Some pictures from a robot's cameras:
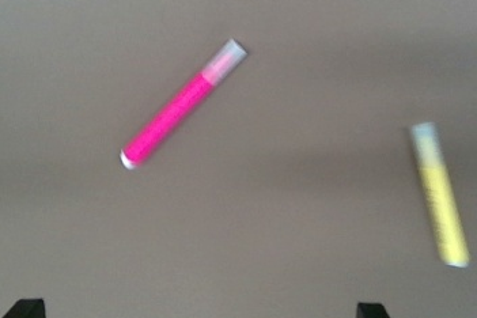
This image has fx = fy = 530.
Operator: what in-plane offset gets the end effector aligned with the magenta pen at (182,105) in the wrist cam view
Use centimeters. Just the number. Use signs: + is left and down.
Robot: 3.3, -4.4
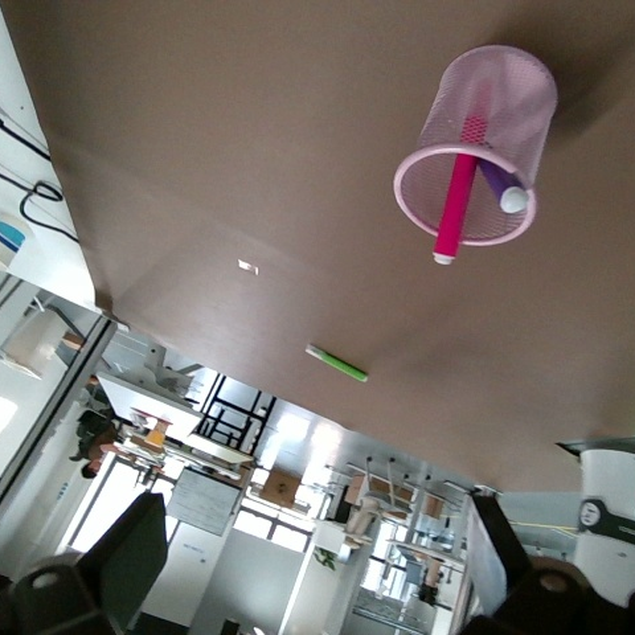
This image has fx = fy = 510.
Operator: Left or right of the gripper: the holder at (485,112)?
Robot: right
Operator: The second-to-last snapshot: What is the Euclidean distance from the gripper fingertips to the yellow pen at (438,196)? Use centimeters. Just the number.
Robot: 32.6
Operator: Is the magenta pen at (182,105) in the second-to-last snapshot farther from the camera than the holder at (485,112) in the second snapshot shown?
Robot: yes
